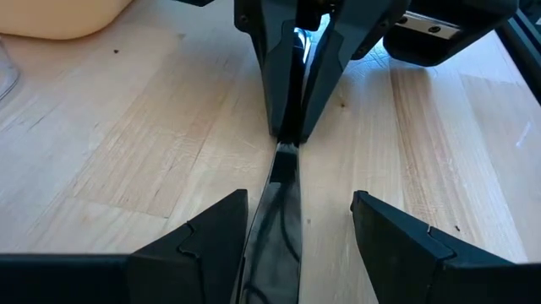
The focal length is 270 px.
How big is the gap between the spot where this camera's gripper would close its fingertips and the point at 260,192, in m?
0.018

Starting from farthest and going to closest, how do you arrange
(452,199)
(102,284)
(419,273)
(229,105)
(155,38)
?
(155,38), (229,105), (452,199), (419,273), (102,284)

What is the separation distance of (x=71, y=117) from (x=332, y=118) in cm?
13.4

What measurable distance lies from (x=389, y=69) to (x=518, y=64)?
0.108m

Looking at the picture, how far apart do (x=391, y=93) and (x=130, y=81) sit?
0.154 metres

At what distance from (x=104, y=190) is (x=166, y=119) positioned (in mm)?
45

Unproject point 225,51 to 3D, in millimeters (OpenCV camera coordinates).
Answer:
(-31, -68, 179)

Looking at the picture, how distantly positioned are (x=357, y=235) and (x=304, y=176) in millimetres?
35

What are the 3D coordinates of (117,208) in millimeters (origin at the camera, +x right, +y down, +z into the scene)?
(-63, 21, 109)

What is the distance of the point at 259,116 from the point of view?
14.5cm

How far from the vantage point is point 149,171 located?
120 mm

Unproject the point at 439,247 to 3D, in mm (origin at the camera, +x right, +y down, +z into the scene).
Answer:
(39, 22, 63)

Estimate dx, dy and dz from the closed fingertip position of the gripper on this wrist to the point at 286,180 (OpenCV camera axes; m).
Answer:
(-0.004, -0.008, 0.011)

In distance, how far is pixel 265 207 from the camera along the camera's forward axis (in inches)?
4.36

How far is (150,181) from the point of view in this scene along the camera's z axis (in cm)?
11.7

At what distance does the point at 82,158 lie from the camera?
0.122 metres

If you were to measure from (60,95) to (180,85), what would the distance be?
0.204ft

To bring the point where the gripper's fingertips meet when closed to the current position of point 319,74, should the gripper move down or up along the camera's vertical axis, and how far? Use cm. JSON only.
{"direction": "up", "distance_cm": 5.6}

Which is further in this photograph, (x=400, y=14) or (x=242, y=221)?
(x=400, y=14)

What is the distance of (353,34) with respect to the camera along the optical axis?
12.5 cm

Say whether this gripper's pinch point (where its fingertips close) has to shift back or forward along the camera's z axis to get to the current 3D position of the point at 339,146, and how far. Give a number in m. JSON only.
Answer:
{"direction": "forward", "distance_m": 0.027}

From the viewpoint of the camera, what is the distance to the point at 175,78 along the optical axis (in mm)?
159

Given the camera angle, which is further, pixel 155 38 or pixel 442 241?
pixel 155 38

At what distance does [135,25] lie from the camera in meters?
0.190

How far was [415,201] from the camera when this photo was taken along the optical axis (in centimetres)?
12.0

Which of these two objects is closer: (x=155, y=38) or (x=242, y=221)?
(x=242, y=221)

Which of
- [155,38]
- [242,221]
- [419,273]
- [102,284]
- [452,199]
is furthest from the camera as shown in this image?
[155,38]
